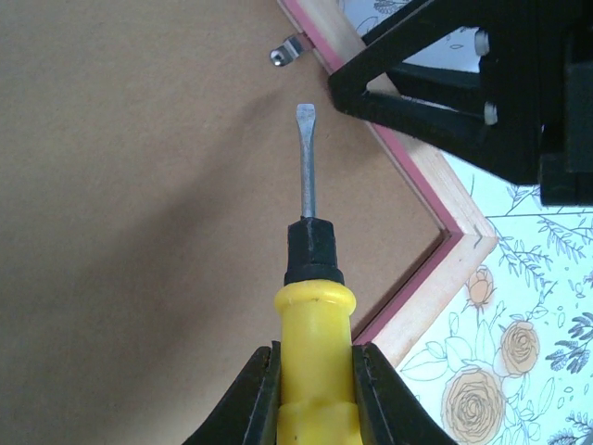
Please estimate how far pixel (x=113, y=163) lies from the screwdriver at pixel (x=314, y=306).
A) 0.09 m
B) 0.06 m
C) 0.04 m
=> A
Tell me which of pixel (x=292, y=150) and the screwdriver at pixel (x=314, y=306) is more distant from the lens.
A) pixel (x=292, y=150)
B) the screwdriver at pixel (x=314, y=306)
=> A
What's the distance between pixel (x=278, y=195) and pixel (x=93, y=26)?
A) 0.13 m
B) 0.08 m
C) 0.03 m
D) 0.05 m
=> B
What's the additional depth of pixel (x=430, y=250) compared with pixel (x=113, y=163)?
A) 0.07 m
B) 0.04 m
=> B
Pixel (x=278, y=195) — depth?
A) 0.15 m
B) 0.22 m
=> A
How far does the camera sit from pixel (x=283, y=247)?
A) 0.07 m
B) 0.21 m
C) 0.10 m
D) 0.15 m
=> D
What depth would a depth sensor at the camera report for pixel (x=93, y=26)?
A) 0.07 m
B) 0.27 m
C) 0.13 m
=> C
